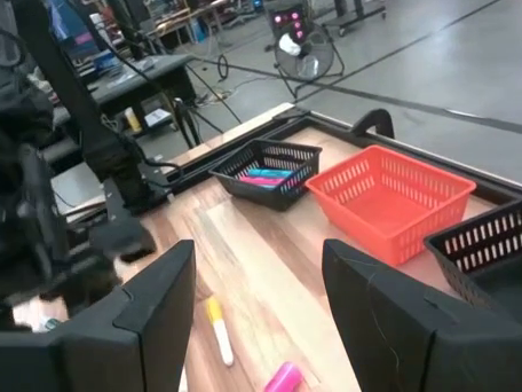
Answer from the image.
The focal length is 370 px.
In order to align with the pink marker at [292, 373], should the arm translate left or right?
right
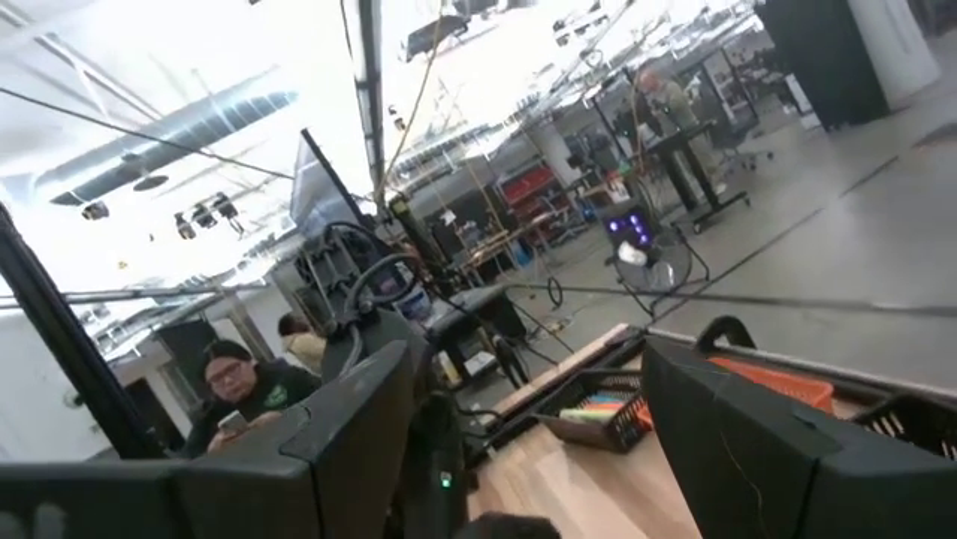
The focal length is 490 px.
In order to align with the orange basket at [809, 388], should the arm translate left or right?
right
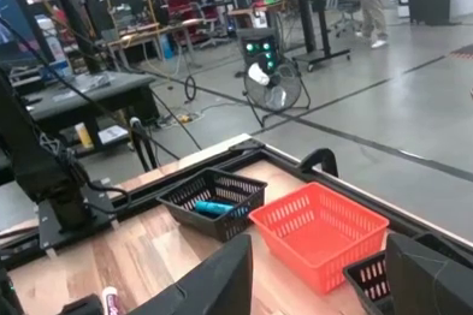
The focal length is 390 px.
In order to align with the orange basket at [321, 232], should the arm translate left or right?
right
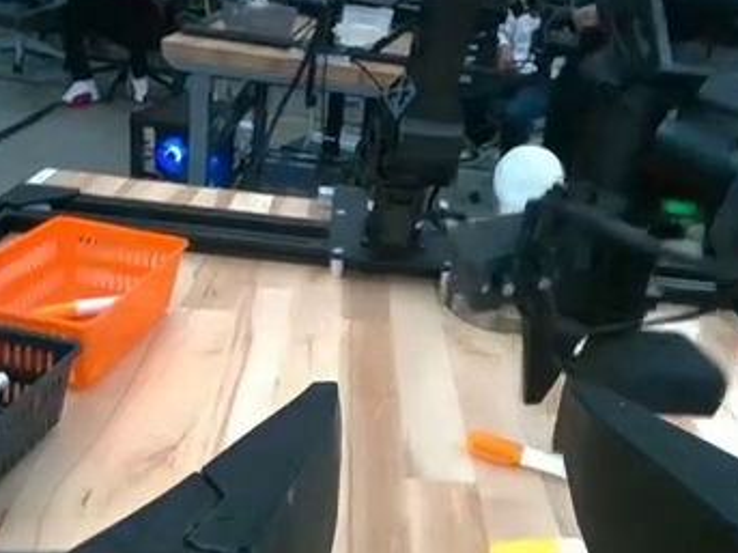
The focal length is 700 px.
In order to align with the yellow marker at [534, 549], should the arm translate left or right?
right
